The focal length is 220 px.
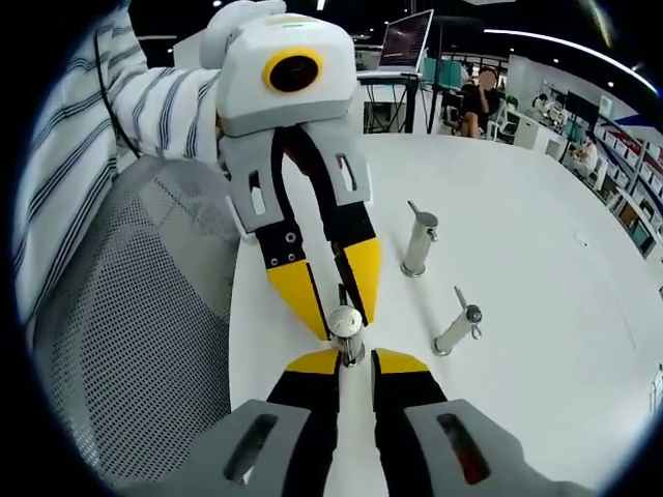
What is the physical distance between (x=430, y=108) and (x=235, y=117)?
2119 millimetres

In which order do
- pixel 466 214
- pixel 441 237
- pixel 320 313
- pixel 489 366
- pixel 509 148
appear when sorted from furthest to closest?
1. pixel 509 148
2. pixel 466 214
3. pixel 441 237
4. pixel 489 366
5. pixel 320 313

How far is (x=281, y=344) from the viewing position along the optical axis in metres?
0.166

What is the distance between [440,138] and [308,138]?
0.542 meters

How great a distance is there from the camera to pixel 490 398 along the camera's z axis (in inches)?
4.75

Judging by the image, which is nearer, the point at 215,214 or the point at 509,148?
the point at 215,214

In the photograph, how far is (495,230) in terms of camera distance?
9.96 inches

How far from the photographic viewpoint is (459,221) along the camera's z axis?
26.6cm

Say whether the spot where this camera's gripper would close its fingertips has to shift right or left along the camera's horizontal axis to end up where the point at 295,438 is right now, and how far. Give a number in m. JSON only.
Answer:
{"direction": "left", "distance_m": 0.017}

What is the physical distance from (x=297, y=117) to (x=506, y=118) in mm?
3562

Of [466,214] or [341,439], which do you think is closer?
[341,439]

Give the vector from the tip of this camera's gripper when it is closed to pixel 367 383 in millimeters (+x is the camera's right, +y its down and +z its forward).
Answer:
(12, 36, 18)

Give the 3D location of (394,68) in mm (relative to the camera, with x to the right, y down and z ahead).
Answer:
(160, -606, 518)

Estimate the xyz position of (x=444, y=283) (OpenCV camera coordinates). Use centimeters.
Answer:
(9.9, 3.0, 20.2)

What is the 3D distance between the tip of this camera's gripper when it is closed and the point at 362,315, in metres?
0.027

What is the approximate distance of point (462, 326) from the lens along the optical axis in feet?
0.389

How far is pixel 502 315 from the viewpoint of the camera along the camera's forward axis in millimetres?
171

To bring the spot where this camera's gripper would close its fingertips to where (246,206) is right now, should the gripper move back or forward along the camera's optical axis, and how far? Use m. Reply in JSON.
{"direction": "back", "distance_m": 0.020}

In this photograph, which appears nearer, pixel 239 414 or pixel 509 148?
pixel 239 414

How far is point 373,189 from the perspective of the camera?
31.6 centimetres

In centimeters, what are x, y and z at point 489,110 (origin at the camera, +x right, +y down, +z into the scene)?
(153.6, -152.9, 158.8)

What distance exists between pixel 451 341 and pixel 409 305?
0.057 metres

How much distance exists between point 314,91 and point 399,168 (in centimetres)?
30.9

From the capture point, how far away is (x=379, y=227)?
10.20 inches

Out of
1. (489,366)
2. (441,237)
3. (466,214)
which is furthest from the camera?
(466,214)

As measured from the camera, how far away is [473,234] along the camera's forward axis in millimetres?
247

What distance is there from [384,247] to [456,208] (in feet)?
0.459
